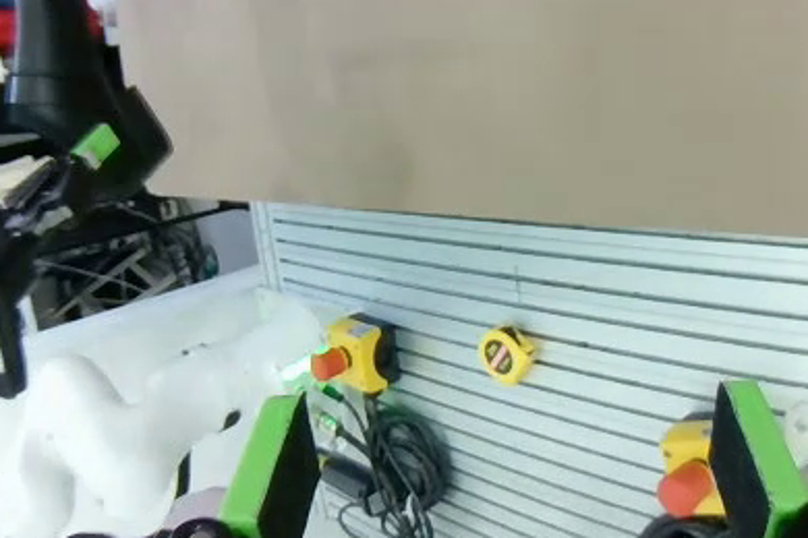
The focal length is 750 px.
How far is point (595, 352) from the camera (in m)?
0.724
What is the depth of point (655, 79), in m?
0.461
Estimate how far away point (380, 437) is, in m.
0.956
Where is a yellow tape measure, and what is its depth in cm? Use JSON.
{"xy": [504, 350], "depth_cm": 78.0}
